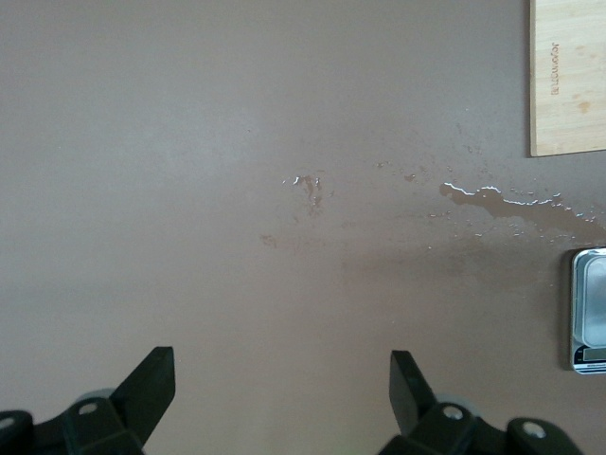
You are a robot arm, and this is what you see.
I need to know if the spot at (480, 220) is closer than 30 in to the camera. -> yep
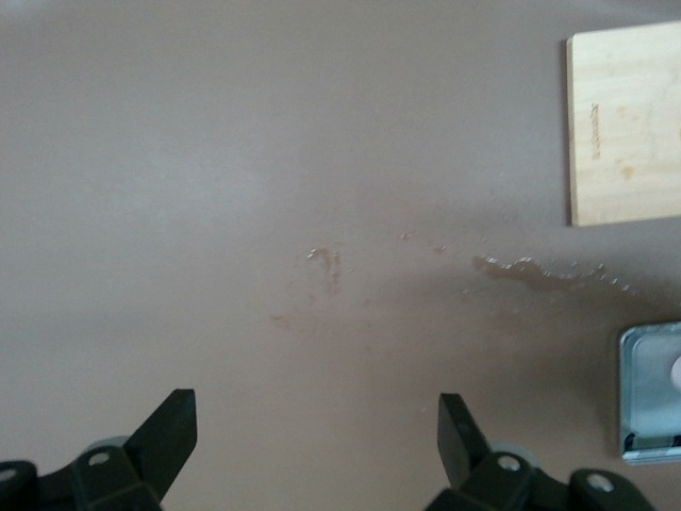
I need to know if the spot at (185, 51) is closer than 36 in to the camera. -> yep
